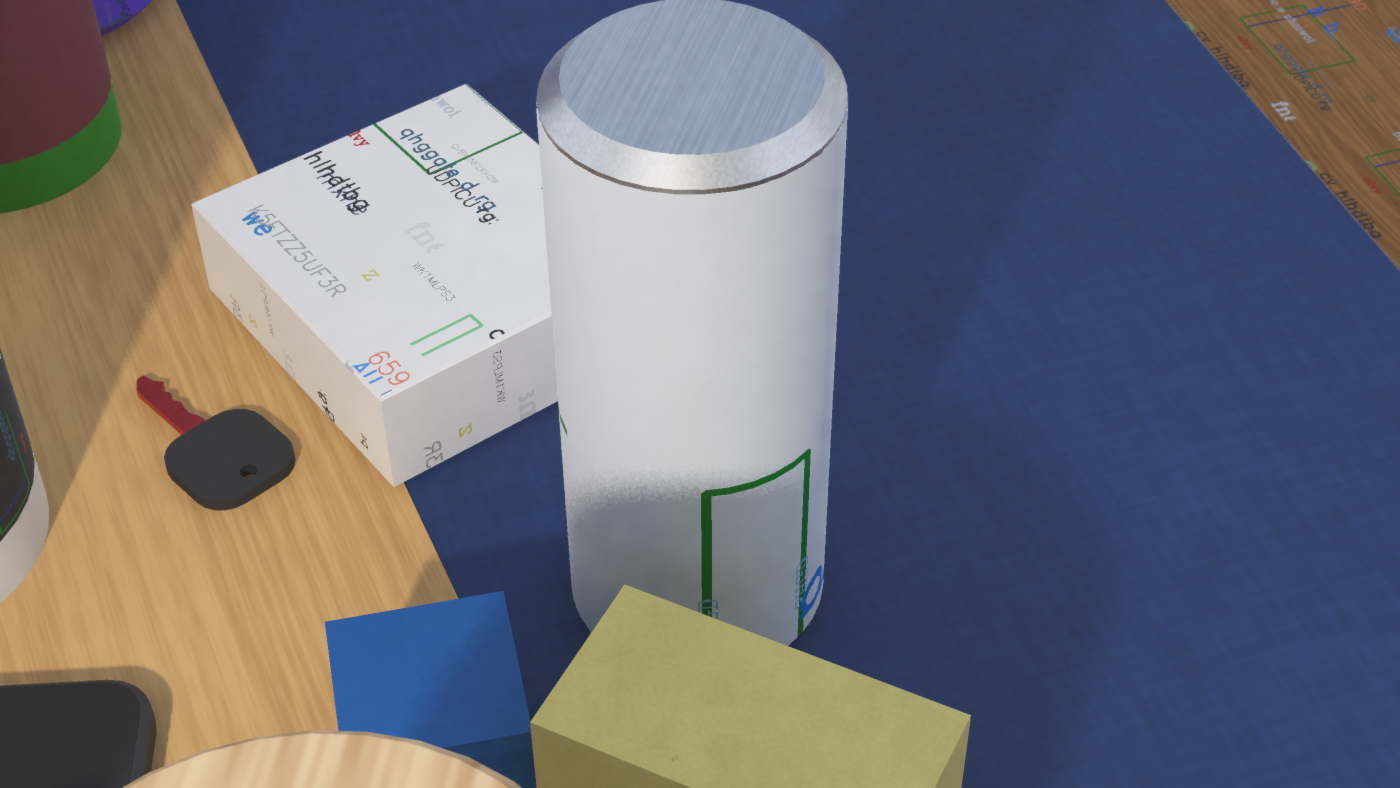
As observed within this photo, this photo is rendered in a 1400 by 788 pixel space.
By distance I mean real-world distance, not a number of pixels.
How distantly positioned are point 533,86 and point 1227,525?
229 millimetres

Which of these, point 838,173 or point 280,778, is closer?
point 280,778

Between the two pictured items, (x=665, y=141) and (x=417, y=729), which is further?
(x=417, y=729)

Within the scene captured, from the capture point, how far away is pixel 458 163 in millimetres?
515

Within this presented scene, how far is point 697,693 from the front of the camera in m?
0.378

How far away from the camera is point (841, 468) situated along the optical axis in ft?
1.577

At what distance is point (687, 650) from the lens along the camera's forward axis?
38.5 cm

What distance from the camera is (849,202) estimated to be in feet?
1.800

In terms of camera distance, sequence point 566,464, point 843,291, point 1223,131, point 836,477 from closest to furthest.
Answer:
point 566,464, point 836,477, point 843,291, point 1223,131

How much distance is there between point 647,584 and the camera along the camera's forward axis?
1.363 ft

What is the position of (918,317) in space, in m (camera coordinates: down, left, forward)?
(-0.018, -0.053, 0.517)

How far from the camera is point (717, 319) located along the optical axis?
0.365 m

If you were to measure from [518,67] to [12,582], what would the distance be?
0.213 meters

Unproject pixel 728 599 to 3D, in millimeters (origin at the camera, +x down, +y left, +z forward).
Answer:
(40, -6, 417)

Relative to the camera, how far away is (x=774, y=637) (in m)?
0.432

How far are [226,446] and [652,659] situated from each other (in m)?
0.143

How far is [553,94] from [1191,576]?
0.185 metres
